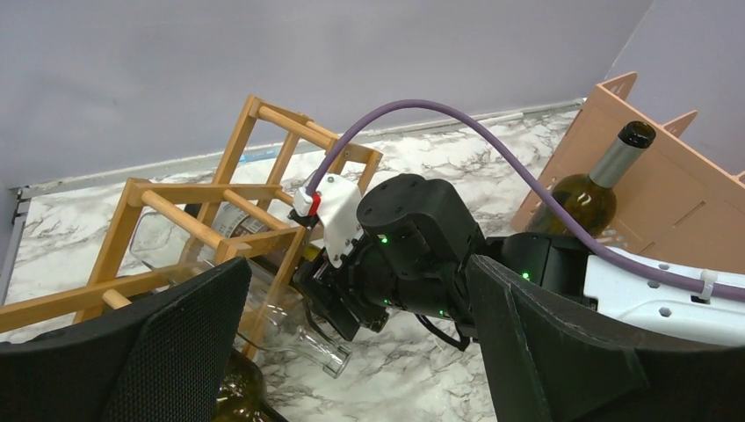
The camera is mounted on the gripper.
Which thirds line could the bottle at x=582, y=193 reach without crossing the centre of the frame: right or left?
right
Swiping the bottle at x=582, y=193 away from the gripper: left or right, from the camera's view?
right
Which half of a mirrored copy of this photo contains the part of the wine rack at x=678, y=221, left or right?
left
